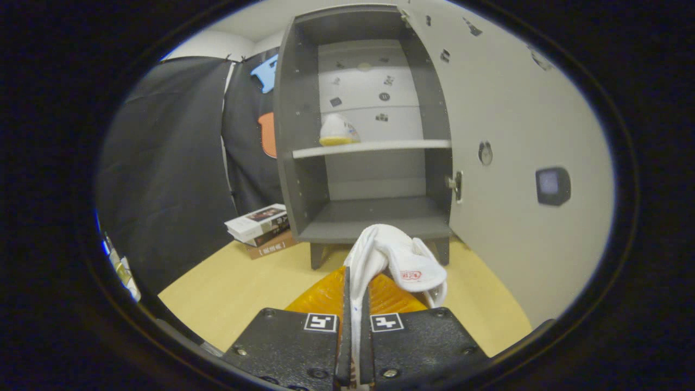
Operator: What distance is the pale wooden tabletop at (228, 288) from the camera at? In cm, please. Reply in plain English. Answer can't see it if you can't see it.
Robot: I'd estimate 31 centimetres.
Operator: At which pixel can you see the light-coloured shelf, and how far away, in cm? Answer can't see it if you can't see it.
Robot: (374, 146), 34 centimetres
